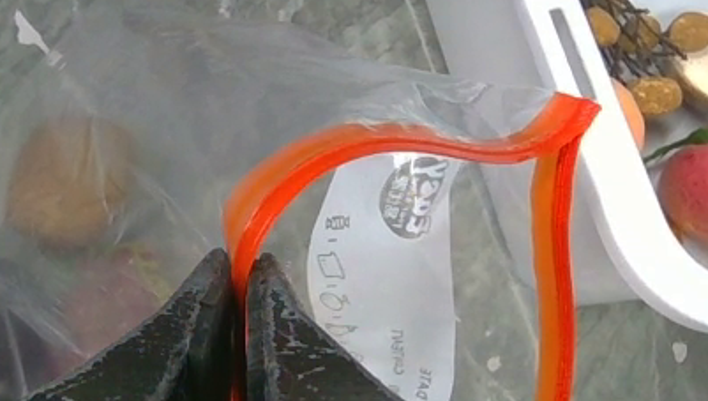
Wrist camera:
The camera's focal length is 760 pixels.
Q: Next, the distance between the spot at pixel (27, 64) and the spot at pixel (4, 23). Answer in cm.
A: 2.6
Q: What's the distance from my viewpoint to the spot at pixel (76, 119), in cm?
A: 37.5
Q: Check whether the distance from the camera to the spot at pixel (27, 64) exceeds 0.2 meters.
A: Yep
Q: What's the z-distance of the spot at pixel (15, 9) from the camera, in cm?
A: 38.2
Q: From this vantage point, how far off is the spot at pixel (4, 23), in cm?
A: 37.9
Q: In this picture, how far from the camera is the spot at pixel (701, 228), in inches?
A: 16.1
